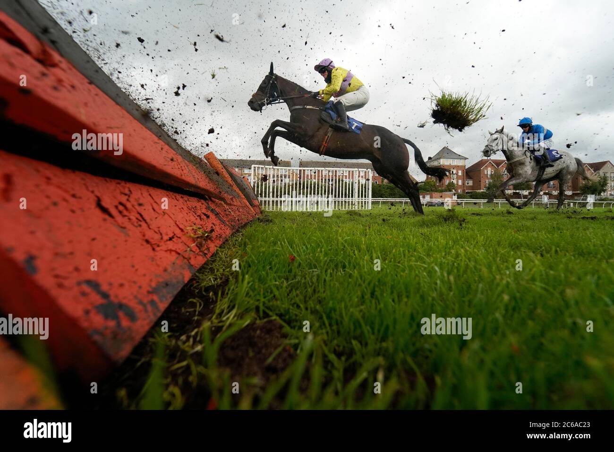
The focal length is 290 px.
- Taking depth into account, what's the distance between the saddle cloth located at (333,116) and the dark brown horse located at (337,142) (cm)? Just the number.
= 36.7
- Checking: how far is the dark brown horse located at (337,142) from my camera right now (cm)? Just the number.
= 416.8
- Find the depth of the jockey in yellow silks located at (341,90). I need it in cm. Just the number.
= 439.5
